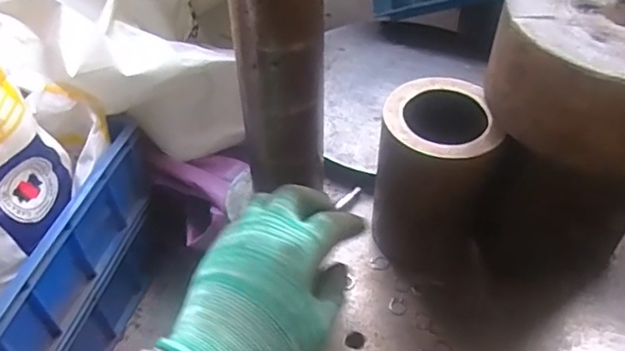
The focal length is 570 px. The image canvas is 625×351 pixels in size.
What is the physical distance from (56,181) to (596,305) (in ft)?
2.205

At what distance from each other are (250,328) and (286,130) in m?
0.170

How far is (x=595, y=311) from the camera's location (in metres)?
0.446

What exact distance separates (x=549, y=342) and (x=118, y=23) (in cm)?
68.5

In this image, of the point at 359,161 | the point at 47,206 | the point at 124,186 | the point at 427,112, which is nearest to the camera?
the point at 427,112

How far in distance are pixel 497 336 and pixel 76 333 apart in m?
0.588

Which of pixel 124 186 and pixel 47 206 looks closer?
pixel 47 206

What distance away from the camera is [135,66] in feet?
2.551

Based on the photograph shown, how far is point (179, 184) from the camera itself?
92.3 centimetres

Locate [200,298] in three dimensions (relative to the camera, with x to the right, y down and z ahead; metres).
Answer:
(-0.068, 0.075, 0.345)

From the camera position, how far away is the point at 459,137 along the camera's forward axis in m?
0.393

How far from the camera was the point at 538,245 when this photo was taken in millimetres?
435

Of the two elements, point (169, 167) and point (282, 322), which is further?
point (169, 167)

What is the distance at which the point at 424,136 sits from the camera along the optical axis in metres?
0.395

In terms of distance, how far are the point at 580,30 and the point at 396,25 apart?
385mm

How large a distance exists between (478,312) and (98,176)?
54.1 cm

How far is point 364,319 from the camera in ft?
1.455

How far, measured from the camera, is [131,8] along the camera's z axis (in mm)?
830

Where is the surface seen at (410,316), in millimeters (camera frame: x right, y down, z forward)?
(77, 111, 446)

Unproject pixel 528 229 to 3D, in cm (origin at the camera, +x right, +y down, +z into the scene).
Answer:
(16.6, 4.2, 43.5)

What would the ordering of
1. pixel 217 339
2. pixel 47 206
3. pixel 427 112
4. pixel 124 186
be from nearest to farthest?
pixel 217 339, pixel 427 112, pixel 47 206, pixel 124 186

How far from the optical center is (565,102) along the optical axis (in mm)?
315

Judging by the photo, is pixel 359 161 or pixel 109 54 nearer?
pixel 359 161
